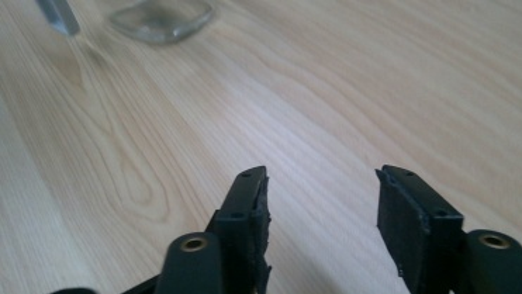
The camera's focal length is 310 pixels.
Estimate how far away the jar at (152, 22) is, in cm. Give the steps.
Actual size ≈ 7.4 cm
Opposite edges: (110, 22), (207, 22)
Size in pixels = 207 - 110 = 97 px
Distance = focal length * actual size / size in pixels = 310 * 7.4 / 97 = 23.6 cm
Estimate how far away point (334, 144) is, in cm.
17.8
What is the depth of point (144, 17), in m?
0.240
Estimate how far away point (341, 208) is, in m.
0.155
